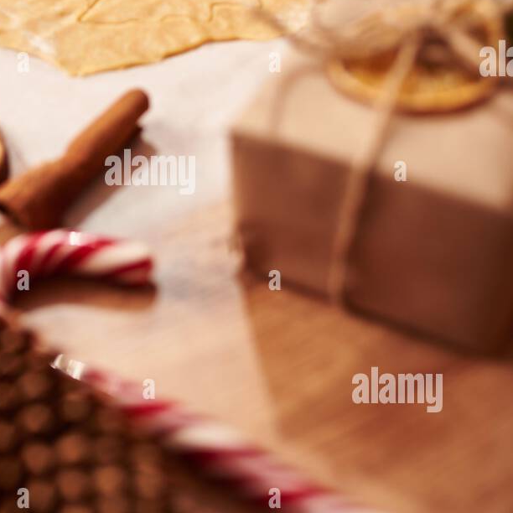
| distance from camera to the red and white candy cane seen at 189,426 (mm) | 383 |
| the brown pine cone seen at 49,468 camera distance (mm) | 350 |
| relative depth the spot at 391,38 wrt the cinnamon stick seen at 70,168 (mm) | -65 |
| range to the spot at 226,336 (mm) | 419 |
